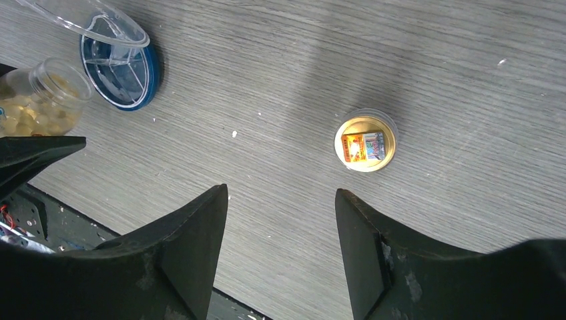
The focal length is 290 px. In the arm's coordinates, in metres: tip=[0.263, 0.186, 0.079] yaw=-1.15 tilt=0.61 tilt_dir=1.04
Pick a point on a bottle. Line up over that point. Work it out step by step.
Bottle: pixel (46, 91)
Where the gripper would land: (316, 151)
Error right in the picture ≈ -0.168 m
Error up in the picture ≈ 0.041 m
Picture right, in the arm's axes = (cos(yaw), sin(yaw)) = (cos(-1.15), sin(-1.15)) = (0.408, -0.913)
Picture up, in the arm's axes = (-sin(yaw), cos(yaw)) = (0.913, 0.408)
Move = error right · picture right + error up · picture up = -0.168 · (0.408, -0.913) + 0.041 · (0.913, 0.408) = (-0.031, 0.170) m
Goal = tip + move = (0.263, 0.186) + (-0.031, 0.170) = (0.232, 0.356) m
Length of the move = √((-0.031)² + 0.170²) = 0.173 m
Lined up already (within 0.02 m)? 0.173 ≥ 0.02, so no
